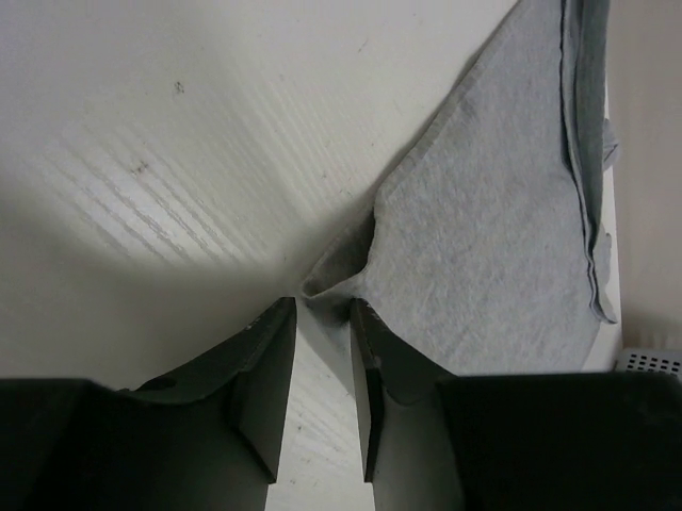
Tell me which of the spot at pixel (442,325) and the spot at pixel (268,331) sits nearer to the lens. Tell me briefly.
The nearer one is the spot at pixel (268,331).
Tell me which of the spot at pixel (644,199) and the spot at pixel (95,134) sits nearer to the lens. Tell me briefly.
The nearer one is the spot at pixel (95,134).
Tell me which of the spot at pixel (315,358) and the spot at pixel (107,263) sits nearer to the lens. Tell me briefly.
The nearer one is the spot at pixel (107,263).
